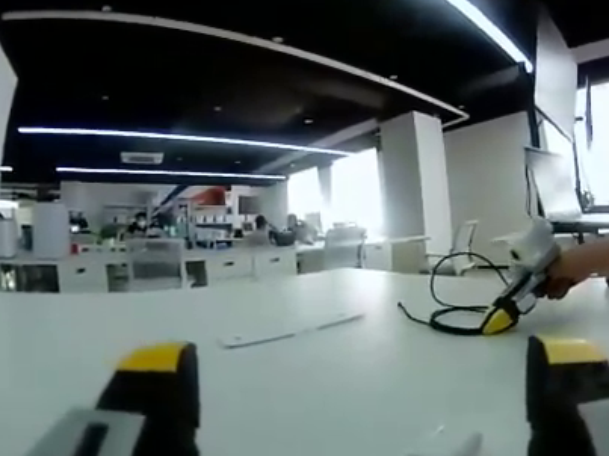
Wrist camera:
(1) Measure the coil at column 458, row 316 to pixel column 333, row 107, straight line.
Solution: ~4.57 metres
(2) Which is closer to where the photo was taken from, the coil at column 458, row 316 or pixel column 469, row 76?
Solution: the coil at column 458, row 316
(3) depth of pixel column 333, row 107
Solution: ~4.64 metres
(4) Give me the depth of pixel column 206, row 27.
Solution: ~2.32 metres
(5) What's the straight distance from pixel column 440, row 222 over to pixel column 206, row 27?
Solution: ~3.99 metres
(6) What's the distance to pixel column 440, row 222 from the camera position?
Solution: ~4.43 metres
